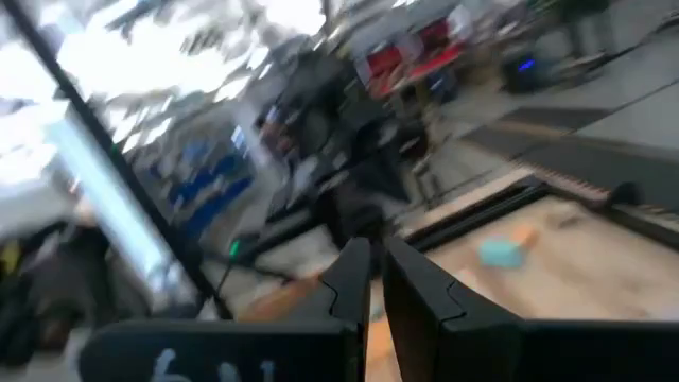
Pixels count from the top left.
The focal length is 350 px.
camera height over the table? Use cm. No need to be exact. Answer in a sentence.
It's 38 cm up.

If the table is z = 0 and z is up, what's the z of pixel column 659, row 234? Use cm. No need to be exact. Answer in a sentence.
Its height is 0 cm.

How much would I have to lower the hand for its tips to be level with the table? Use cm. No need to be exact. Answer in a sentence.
I'd estimate 33 cm.

